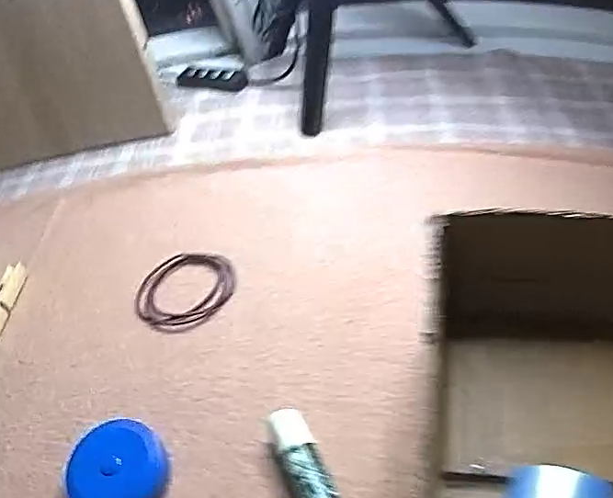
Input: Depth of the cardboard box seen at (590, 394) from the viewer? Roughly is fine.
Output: 23 centimetres
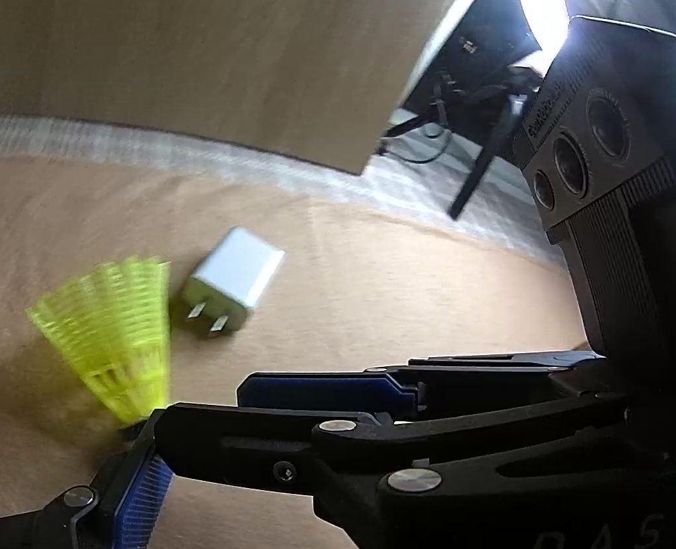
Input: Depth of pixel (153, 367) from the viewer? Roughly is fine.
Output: 14 centimetres
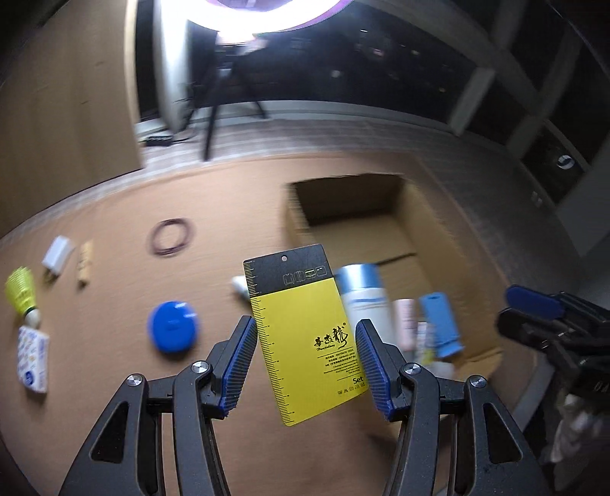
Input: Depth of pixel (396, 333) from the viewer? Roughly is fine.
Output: 21 centimetres
